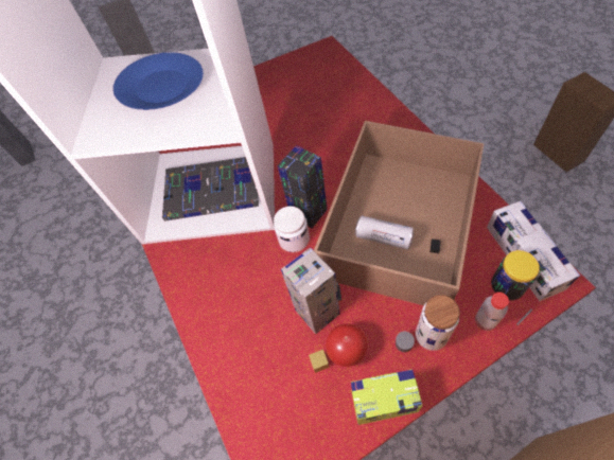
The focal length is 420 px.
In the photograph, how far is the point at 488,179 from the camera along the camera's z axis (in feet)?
7.20

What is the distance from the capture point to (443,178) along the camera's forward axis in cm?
107.7

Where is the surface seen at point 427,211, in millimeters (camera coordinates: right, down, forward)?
(305, -47, 1028)

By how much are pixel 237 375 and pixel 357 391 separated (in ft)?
0.85

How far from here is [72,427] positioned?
1.77 meters

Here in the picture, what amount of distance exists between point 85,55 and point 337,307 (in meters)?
0.72

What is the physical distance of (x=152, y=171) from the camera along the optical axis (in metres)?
1.15

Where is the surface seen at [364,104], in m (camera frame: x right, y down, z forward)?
(0.176, -0.384, 1.262)

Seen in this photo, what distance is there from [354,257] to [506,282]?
0.34m

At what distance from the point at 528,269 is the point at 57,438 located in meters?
1.86

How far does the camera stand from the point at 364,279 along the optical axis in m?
0.89

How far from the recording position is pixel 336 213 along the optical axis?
38.07 inches

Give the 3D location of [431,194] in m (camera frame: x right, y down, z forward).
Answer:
(0.321, -0.092, 1.054)

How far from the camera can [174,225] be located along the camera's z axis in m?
1.08

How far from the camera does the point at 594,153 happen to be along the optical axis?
221.4 cm

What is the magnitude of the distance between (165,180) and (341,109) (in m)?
0.54

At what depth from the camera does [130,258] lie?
2175 millimetres
